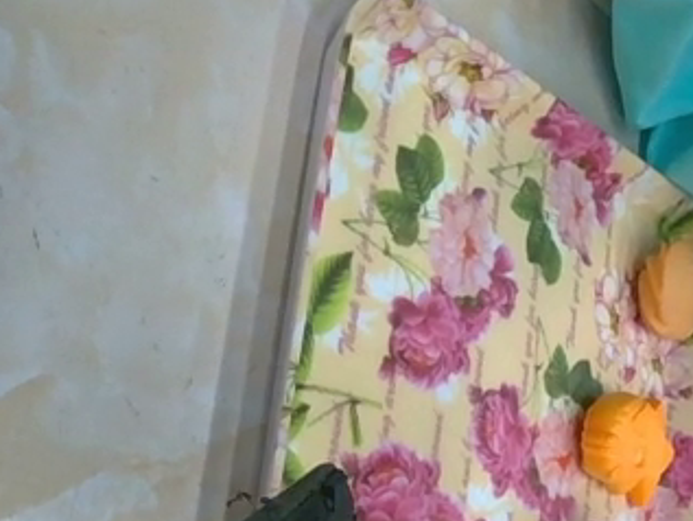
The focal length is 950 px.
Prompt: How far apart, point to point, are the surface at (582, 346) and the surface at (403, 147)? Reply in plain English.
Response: distance from the surface at (582, 346) to the surface at (403, 147) is roughly 0.105 m

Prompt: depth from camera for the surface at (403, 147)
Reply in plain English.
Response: Measured from the camera, the surface at (403, 147) is 0.286 m away.

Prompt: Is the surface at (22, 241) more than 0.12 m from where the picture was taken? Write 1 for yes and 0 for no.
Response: 1

